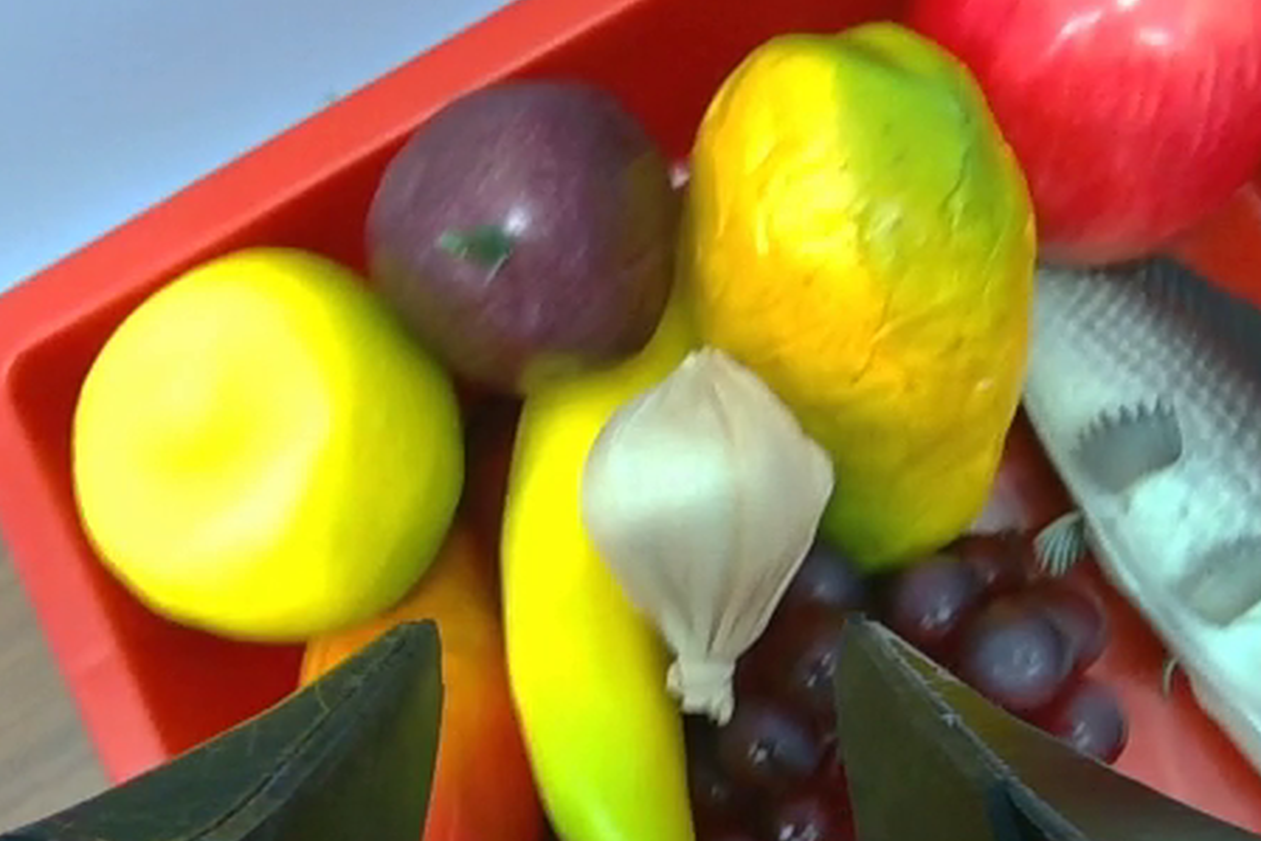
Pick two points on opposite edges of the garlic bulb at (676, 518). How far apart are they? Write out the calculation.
Physical size ≈ 4.0 cm
Edge pixels: (583, 474), (794, 574)
Size in the image = √((794 - 583)² + (574 - 474)²) = 233 px
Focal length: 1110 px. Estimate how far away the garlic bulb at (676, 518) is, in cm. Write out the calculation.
Distance from the camera = focal length × physical size / size in the image = 1110 × 4.0 / 233 = 19.1 cm
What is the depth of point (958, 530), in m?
0.225
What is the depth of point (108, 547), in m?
0.203
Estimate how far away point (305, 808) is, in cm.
9.1
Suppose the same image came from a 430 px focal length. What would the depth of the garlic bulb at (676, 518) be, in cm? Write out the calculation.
Distance from the camera = focal length × physical size / size in the image = 430 × 4.0 / 233 = 7.4 cm
